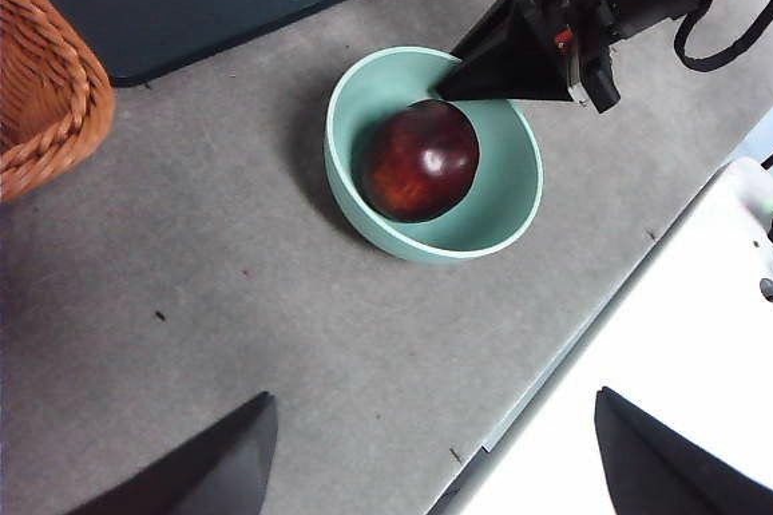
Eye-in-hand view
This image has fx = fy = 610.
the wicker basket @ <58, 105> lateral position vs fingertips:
15 cm to the left
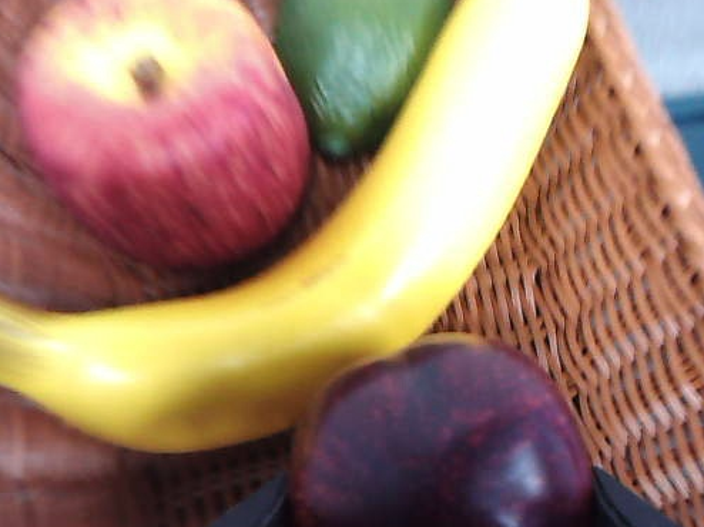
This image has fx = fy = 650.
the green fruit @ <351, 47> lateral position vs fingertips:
3 cm to the left
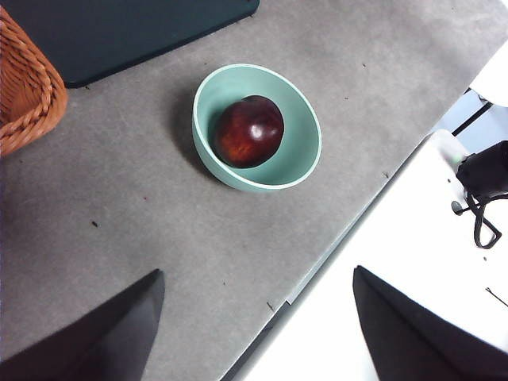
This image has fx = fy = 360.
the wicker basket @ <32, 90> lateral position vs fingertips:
15 cm to the left
